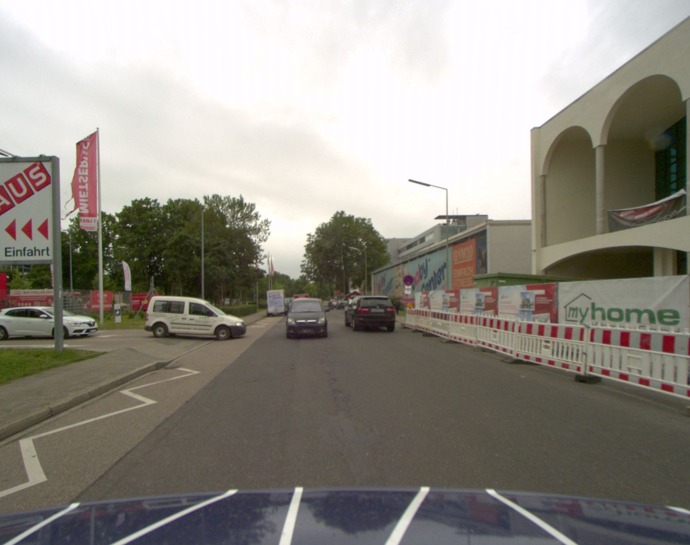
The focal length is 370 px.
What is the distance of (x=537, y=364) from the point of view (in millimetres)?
8836

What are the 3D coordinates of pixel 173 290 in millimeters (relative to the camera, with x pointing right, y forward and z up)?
(-33231, 67832, -3405)

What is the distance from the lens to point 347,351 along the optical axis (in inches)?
466

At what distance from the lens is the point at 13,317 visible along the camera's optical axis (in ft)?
47.5

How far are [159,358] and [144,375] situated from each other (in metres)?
2.67

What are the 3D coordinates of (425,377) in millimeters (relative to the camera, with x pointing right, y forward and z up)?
(1646, 8074, -2247)

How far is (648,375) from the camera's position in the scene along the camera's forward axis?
6.22 meters

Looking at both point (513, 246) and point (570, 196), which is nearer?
point (570, 196)

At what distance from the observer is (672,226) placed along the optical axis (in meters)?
16.4

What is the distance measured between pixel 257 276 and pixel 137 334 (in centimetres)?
5535

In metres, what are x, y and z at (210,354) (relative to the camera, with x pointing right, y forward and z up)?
(-4.56, 11.87, -2.74)

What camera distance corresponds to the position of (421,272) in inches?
1862

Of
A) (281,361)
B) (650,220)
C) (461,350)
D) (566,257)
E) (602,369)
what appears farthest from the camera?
(566,257)

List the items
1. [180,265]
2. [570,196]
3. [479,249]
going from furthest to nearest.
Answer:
[180,265] → [479,249] → [570,196]

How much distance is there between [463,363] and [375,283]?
6740 cm

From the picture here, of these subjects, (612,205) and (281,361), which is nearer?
(281,361)

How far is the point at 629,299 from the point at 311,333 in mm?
9659

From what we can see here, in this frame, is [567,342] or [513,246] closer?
[567,342]

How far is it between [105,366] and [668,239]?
20628 millimetres

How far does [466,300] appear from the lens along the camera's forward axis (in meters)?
17.3

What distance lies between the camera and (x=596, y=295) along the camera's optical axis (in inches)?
384

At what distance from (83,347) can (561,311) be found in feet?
51.7

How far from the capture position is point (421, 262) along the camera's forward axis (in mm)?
47440
